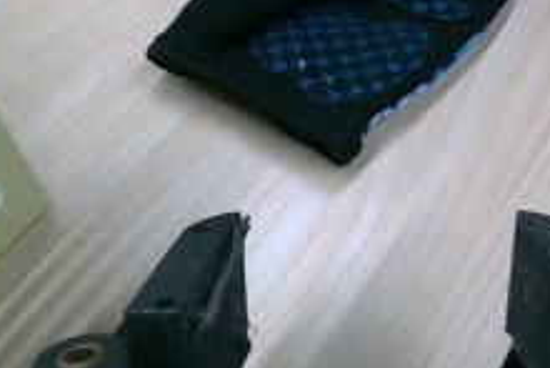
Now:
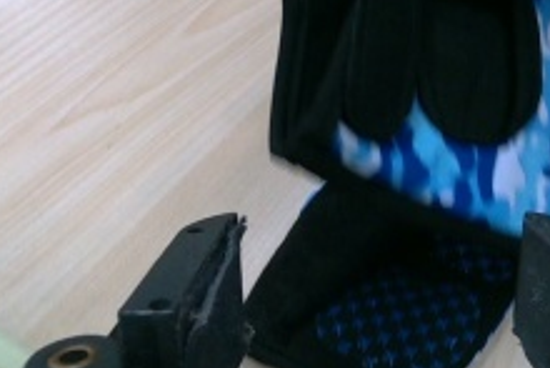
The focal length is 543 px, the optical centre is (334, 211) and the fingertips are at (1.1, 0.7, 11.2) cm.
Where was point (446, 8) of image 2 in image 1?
out of view
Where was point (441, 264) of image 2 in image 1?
[392, 4]
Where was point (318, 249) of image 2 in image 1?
out of view
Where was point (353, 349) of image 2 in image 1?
[289, 68]
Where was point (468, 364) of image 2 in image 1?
[412, 91]
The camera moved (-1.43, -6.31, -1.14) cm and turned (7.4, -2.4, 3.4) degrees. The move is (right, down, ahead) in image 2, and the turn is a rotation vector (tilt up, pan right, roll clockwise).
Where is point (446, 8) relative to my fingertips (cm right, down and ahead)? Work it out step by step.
Match in image 1: out of view, so can't triangulate
Depth by eye ≈ 13.9 cm
Right of the camera = (x − centre x) × depth / focal length = (446 − 334) × 13.9 / 543 = 2.9 cm
Down from the camera = (y − centre y) × depth / focal length = (8 − 211) × 13.9 / 543 = -5.2 cm
Offset = (right, down, depth) − fingertips = (2.9, -5.2, 13.9) − (1.1, 0.7, 11.2) = (1.8, -5.9, 2.7) cm
Would the fingertips close on that exact spot? no
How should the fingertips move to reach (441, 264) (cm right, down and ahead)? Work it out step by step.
Match in image 1: (392, 4)
Lens distortion: small
With the camera's turn undone = (392, 4) rotated by (-7.4, 2.4, -3.4) degrees = (402, 77)
Parallax in y = 77 − 264 = -187 px
Pixels from centre = 77 − 211 = -134 px
Depth = (focal length × move down − pixels from centre × move ahead) / parallax = (543 × (-6.31) − (-134) × (-1.14)) / (-187) = (-3426.33 − 152.76) / (-187) = -3579.09 / (-187) = 19.1 cm
Right of the camera = (x − centre x) × depth / focal length = (441 − 334) × 19.1 / 543 = 3.8 cm
Down from the camera = (y − centre y) × depth / focal length = (264 − 211) × 19.1 / 543 = 1.9 cm
Offset = (right, down, depth) − fingertips = (3.8, 1.9, 19.1) − (1.1, 0.7, 11.2) = (2.7, 1.2, 7.9) cm
Would the fingertips close on that exact spot? no
